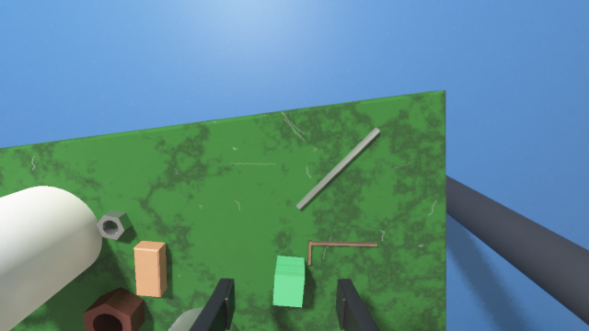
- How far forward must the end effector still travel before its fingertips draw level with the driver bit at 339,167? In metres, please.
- ~0.052 metres
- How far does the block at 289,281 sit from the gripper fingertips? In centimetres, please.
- ~3.5 centimetres
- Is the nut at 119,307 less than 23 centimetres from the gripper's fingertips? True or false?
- True
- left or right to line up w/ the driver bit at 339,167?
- Right
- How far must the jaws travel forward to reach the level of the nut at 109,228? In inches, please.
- ~2.3 inches
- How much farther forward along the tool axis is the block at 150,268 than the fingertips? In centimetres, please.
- ~4.9 centimetres
